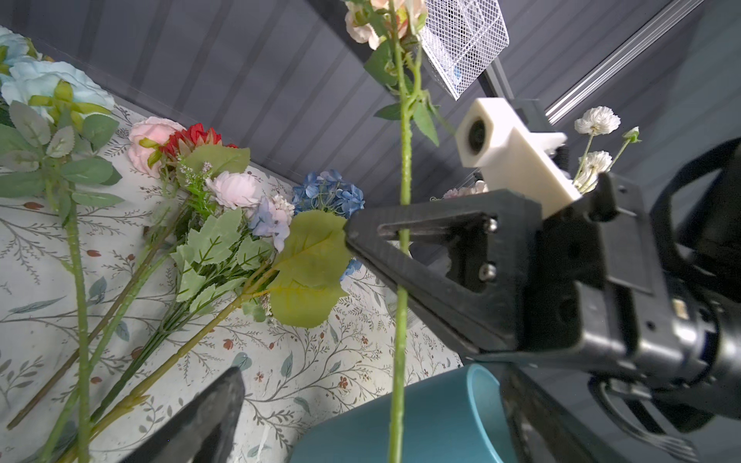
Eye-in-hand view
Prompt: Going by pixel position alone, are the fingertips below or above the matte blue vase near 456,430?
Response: above

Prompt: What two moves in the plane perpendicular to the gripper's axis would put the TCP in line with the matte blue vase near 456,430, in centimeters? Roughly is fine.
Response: right: 6 centimeters, then down: 9 centimeters

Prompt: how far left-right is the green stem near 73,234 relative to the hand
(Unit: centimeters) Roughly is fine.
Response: left: 26 centimeters

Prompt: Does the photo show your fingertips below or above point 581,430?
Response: above

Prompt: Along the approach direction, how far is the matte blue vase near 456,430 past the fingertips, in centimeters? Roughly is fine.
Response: approximately 3 centimeters

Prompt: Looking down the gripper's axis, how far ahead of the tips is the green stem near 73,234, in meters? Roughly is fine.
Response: approximately 0.14 meters

